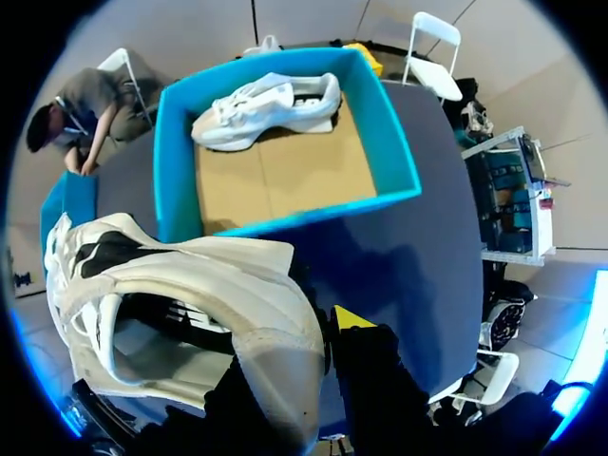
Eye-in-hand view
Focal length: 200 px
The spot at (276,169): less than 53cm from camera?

Yes

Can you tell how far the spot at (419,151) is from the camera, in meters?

Approximately 0.410m

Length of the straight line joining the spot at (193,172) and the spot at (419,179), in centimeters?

Approximately 48.9cm

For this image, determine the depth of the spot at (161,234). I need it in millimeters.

Approximately 212mm

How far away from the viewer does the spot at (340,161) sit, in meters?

Approximately 0.380m

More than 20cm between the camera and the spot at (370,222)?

Yes

